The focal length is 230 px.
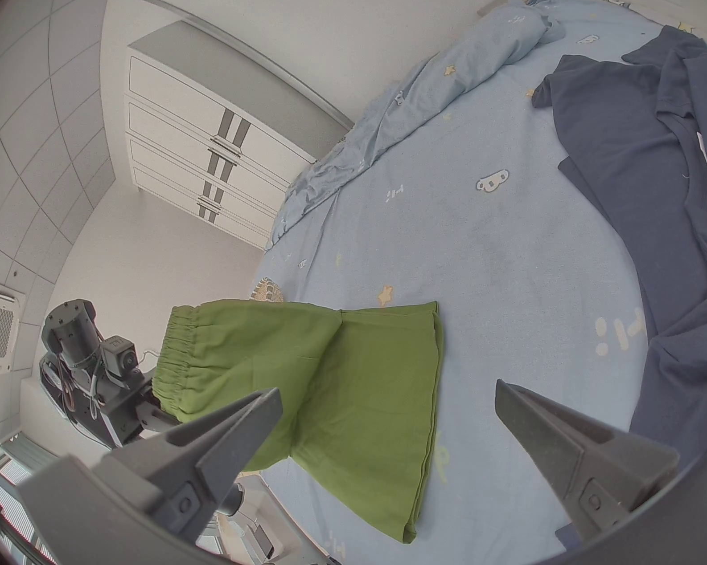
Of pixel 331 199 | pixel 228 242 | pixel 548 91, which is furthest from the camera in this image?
pixel 228 242

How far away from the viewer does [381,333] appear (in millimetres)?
316

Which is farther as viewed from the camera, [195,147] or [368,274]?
[195,147]

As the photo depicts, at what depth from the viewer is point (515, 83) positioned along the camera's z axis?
29.0 centimetres

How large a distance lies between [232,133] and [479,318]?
1.69m

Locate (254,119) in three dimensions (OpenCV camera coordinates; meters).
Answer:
(-0.604, -0.945, 1.140)

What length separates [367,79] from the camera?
3.998 feet

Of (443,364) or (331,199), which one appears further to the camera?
(331,199)

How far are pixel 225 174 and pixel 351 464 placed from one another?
1.99 m

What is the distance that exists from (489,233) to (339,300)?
0.31 metres

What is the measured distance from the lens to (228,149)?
1.37 m

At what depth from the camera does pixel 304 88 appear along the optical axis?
133.4 centimetres

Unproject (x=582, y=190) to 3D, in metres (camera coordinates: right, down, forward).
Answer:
(0.240, -0.098, 0.163)

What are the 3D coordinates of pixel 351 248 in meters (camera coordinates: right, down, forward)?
(-0.004, -0.077, 0.520)

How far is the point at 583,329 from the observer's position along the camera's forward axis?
134 millimetres

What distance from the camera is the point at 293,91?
134.2 cm

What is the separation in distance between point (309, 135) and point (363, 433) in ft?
5.32

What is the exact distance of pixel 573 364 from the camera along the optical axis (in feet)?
0.43

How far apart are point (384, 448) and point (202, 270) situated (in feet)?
9.88

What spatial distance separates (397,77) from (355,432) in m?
1.77

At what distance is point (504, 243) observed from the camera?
229mm

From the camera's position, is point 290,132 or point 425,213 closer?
point 425,213

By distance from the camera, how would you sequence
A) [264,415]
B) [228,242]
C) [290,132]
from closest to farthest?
[264,415] → [290,132] → [228,242]
